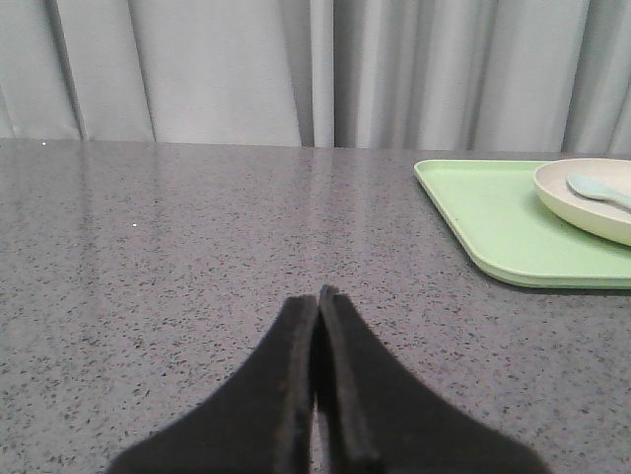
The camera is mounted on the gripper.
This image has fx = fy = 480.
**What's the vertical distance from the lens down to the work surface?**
The camera is at 6.3 inches.

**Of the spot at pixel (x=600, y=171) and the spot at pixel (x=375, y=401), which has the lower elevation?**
It's the spot at pixel (x=600, y=171).

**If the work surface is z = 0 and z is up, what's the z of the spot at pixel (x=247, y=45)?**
It's 4.9 inches up.

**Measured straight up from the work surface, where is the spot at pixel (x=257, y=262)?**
Its height is 0.0 inches.

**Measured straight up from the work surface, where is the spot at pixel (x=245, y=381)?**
Its height is 4.2 inches.

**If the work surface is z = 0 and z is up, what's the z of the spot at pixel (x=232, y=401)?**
Its height is 4.2 inches.

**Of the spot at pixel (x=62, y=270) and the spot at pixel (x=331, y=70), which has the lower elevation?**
The spot at pixel (x=62, y=270) is lower.

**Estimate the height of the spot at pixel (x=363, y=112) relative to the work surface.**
Its height is 1.7 inches.

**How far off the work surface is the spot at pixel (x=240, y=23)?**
Its height is 5.9 inches.

